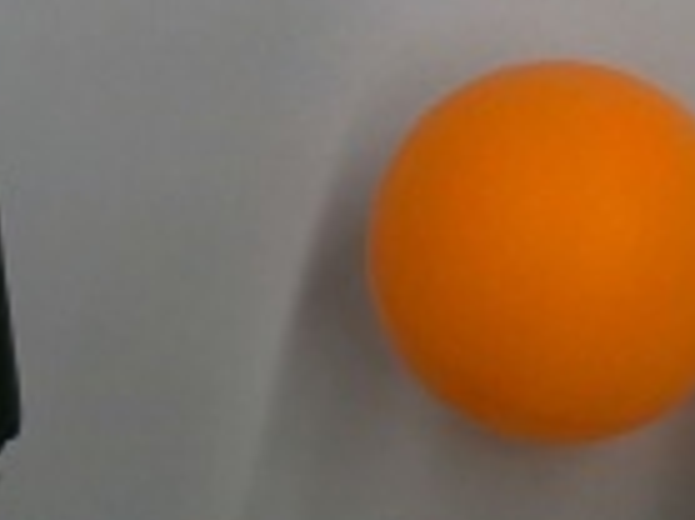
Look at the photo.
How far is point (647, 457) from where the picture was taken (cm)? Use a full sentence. Seen from the camera, point (647, 457) lies at a depth of 13.3 centimeters.
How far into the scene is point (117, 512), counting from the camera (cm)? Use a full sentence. From the lens, point (117, 512) is about 14.5 centimeters away.
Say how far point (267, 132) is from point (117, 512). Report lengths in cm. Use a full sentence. The straight-line distance between point (267, 132) and point (117, 512) is 5.3 centimeters.
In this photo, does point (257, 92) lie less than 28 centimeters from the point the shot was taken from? Yep.
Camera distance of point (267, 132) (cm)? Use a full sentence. From the lens, point (267, 132) is about 14.7 centimeters away.
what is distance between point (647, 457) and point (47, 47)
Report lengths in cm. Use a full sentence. The direct distance between point (647, 457) and point (47, 47) works out to 9.8 centimeters.
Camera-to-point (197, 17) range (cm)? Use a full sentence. Point (197, 17) sits 15.1 centimeters from the camera.
